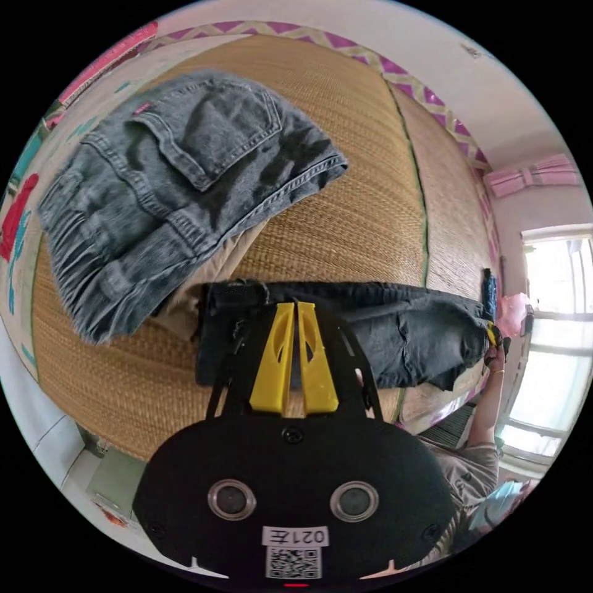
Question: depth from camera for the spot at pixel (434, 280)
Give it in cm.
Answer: ~37.4 cm

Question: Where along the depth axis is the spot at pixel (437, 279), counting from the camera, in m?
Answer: ~0.381 m

